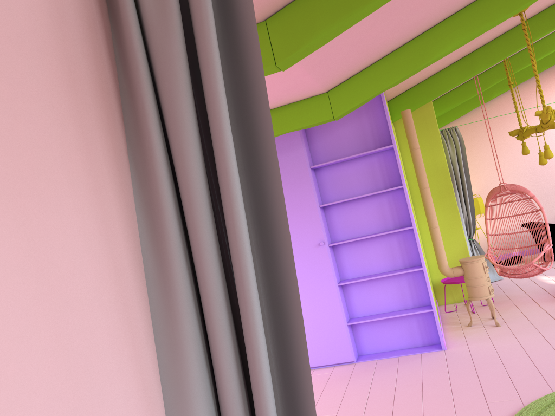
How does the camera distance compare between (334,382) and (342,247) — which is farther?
(342,247)

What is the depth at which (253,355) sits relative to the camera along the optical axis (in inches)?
39.8

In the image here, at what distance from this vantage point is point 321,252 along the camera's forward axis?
18.4ft

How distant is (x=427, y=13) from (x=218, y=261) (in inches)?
148

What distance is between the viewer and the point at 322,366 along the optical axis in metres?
5.69

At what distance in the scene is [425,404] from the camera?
4055 mm

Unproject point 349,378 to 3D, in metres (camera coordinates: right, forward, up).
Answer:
(0.76, 5.10, -1.76)

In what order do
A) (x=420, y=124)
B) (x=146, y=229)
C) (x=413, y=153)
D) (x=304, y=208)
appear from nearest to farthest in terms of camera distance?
1. (x=146, y=229)
2. (x=304, y=208)
3. (x=413, y=153)
4. (x=420, y=124)

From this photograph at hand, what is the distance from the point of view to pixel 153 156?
1079 mm

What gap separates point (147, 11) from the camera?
3.59 ft

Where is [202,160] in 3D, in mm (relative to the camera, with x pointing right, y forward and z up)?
(-165, 1057, 118)

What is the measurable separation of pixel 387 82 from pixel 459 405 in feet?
9.58

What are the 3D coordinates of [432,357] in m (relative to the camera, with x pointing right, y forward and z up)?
(1.67, 5.17, -1.55)

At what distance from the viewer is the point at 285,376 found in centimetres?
113

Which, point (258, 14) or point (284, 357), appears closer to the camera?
point (284, 357)

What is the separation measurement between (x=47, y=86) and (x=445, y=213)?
7.06 metres

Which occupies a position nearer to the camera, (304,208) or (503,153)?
(304,208)

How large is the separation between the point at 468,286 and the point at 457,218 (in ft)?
5.40

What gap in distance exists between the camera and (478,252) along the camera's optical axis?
8.39m

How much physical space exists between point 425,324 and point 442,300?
198cm

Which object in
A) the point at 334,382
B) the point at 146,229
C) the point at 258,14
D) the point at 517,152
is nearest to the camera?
the point at 146,229

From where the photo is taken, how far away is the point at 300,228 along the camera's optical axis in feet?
18.6

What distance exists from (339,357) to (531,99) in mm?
7367
